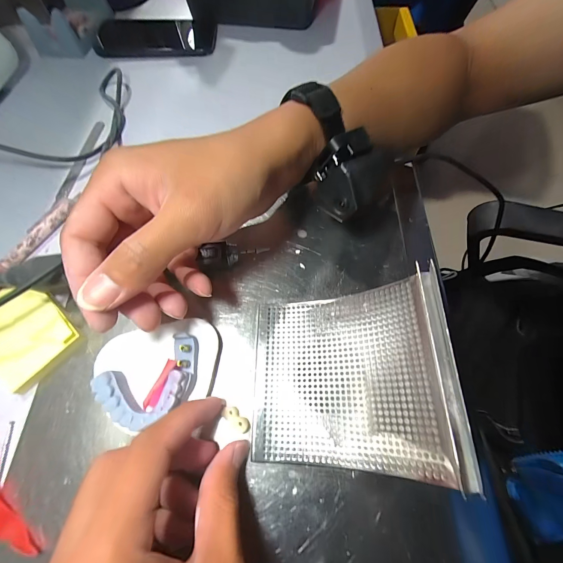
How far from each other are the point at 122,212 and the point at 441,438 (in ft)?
0.636

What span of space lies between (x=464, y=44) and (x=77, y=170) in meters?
0.366

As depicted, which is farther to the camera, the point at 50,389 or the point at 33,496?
the point at 50,389

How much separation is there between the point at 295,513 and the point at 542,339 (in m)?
0.362

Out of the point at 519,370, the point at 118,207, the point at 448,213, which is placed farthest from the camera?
the point at 448,213

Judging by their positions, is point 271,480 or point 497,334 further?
point 497,334

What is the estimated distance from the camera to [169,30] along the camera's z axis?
0.372m

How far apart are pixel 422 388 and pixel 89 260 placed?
0.179m

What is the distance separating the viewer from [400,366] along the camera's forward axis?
15.0 centimetres

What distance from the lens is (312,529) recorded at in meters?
0.156

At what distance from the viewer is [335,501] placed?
0.161 meters

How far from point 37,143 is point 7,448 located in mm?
401

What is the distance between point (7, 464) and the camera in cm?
17.1

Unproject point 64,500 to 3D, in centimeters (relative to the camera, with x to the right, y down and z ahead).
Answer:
(-12.7, 12.8, 16.2)

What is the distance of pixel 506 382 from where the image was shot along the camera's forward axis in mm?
336

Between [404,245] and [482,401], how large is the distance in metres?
0.254

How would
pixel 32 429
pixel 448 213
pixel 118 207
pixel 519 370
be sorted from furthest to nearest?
pixel 448 213 → pixel 519 370 → pixel 32 429 → pixel 118 207

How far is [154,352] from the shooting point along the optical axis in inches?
7.50

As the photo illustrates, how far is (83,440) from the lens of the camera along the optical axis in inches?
6.94

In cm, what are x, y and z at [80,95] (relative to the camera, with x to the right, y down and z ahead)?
(-26.0, -24.2, 36.1)

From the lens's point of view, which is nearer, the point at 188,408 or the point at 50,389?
the point at 188,408

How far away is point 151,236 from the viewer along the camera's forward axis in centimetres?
13.3

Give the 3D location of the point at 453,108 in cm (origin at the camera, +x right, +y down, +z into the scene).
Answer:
(15.7, -15.8, 25.4)
